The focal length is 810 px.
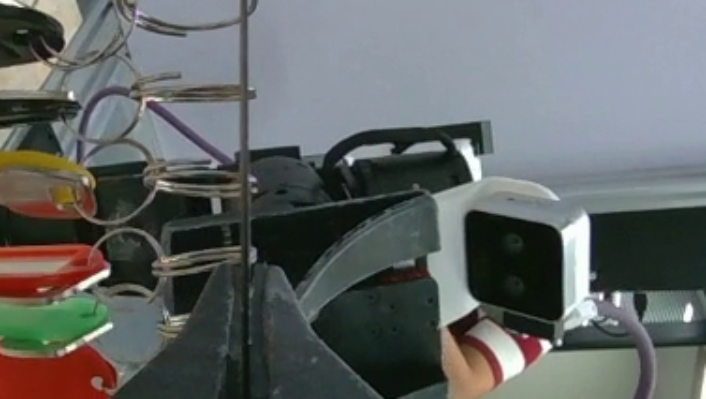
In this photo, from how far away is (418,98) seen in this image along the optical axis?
32.98 inches

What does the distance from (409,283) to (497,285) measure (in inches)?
1.80

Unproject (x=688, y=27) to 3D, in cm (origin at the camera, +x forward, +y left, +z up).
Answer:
(78.3, -30.6, 16.0)

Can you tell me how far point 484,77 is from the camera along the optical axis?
821 mm

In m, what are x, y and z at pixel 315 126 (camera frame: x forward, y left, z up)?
(0.861, 0.042, 0.078)

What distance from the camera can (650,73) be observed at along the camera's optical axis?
32.06 inches

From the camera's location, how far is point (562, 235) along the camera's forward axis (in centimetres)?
31.2

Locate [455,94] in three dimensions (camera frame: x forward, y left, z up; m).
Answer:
(0.834, -0.101, 0.107)

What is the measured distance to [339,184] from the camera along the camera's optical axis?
41.0cm

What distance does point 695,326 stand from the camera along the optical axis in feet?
15.96

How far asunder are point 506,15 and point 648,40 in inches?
5.35

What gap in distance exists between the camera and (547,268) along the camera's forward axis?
0.32 meters

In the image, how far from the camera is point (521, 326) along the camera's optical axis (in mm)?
331

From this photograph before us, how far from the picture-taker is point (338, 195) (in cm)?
40.4
